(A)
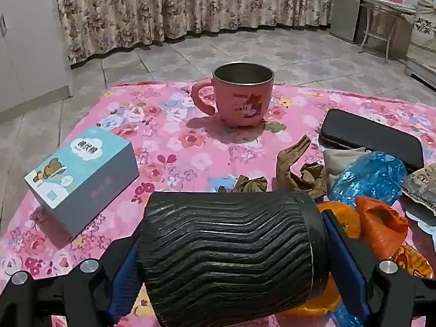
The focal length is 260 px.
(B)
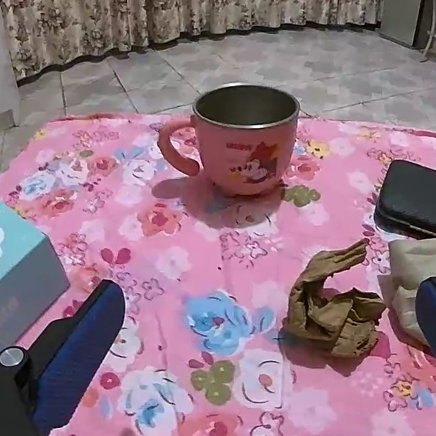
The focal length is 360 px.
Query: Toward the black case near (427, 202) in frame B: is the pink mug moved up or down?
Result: down
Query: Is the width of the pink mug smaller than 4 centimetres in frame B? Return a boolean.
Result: false
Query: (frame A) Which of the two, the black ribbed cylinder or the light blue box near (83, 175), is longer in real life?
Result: the light blue box
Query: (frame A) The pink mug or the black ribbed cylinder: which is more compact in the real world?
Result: the black ribbed cylinder
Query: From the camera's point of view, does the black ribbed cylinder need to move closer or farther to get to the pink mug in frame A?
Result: farther
